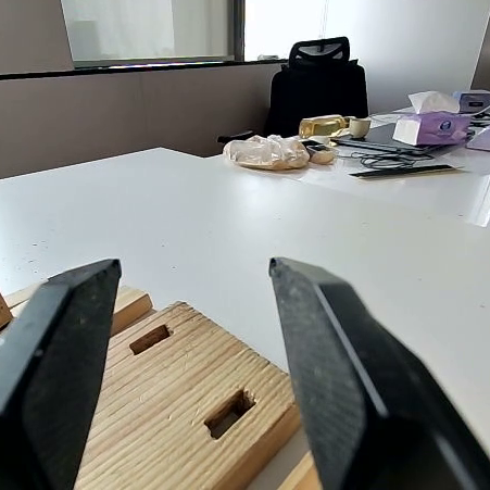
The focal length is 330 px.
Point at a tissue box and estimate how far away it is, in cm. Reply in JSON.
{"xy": [436, 128], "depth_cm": 75.2}
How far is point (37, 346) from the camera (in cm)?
6.2
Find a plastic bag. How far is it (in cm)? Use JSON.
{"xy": [265, 150], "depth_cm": 72.9}
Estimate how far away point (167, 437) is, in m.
0.178
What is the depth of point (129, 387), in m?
0.210
